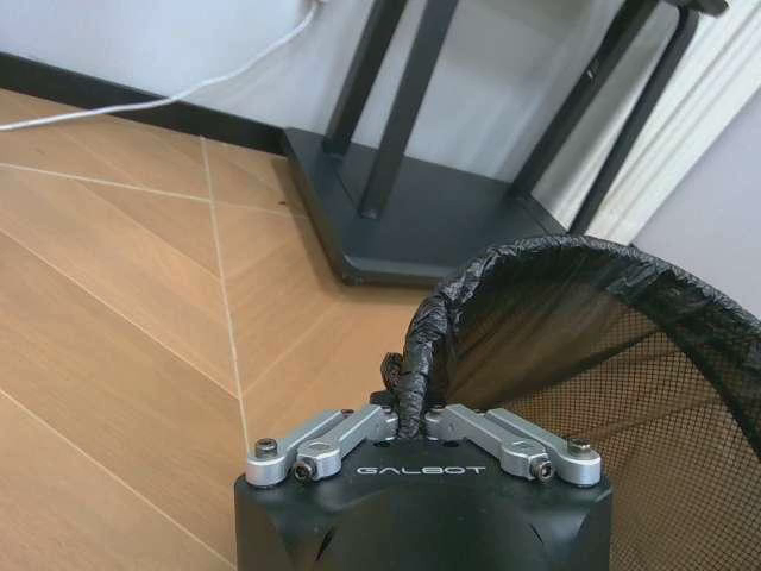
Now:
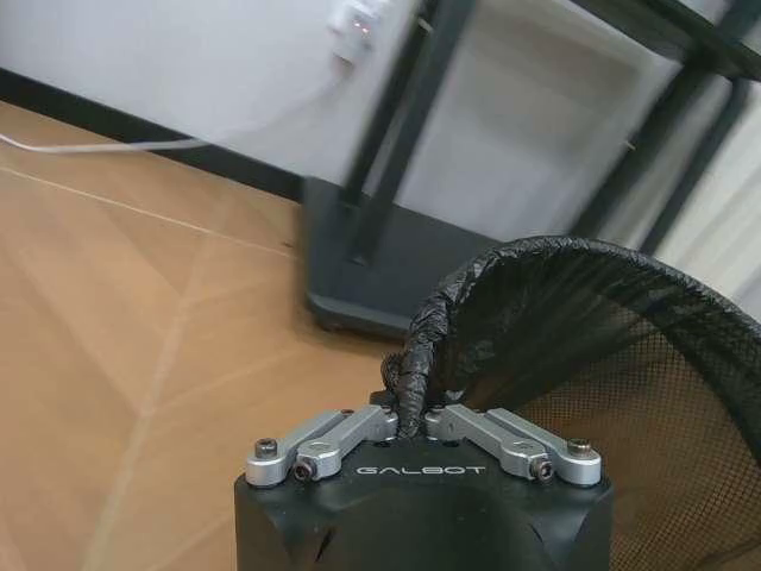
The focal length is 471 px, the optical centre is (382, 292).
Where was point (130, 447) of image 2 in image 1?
[243, 430]
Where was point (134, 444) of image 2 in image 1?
[245, 426]
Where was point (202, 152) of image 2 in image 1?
[166, 110]
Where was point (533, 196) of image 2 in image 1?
[496, 125]
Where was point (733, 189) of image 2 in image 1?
[671, 106]
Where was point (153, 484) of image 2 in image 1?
hidden
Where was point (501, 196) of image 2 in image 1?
[468, 127]
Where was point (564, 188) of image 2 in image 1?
[524, 114]
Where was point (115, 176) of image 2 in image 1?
[91, 151]
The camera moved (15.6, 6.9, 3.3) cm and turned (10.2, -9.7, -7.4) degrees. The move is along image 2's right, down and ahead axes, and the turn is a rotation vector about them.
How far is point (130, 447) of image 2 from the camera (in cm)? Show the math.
Match in image 1: (243, 430)
Lens distortion: small
Without the rotation = (243, 430) rotated by (-10.2, 9.7, 7.4) degrees = (298, 504)
Parallax in x = 298 - 130 = 168 px
Pixels from centre = 298 - 382 = -84 px
Depth = (focal length × move right - pixels from centre × move ahead) / parallax = (471 × 15.6 - (-84) × 3.3) / 168 = (7347.6 - (-277.2)) / 168 = 7624.8 / 168 = 45.4 cm
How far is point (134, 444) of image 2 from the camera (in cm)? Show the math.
Match in image 1: (245, 426)
Lens distortion: small
Without the rotation = (245, 426) rotated by (-10.2, 9.7, 7.4) degrees = (300, 500)
Parallax in x = 300 - 134 = 166 px
Pixels from centre = 300 - 382 = -82 px
Depth = (focal length × move right - pixels from centre × move ahead) / parallax = (471 × 15.6 - (-82) × 3.3) / 166 = (7347.6 - (-270.6)) / 166 = 7618.2 / 166 = 45.9 cm
